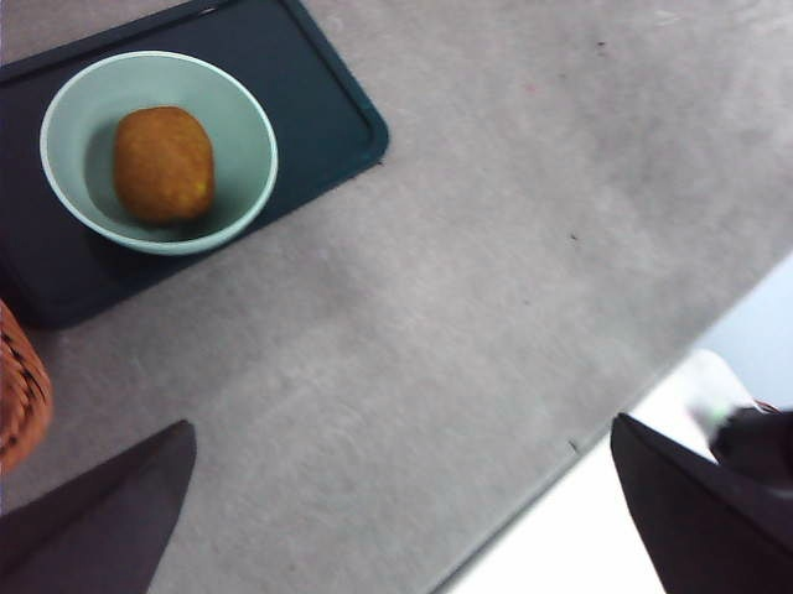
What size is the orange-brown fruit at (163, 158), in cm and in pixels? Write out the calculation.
Physical span ≈ 7.1 cm
Edge pixels: (163, 107), (163, 223)
Span in the image = 223 - 107 = 116 px
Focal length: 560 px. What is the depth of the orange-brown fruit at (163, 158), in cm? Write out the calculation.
Depth = focal length · physical span / span in the image = 560 · 7.1 / 116 = 34.3 cm
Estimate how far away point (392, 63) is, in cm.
45.1
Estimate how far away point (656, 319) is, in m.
0.460
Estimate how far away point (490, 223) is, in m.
0.438
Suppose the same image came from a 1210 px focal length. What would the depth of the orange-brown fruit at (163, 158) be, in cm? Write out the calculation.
Depth = focal length · physical span / span in the image = 1210 · 7.1 / 116 = 74.1 cm
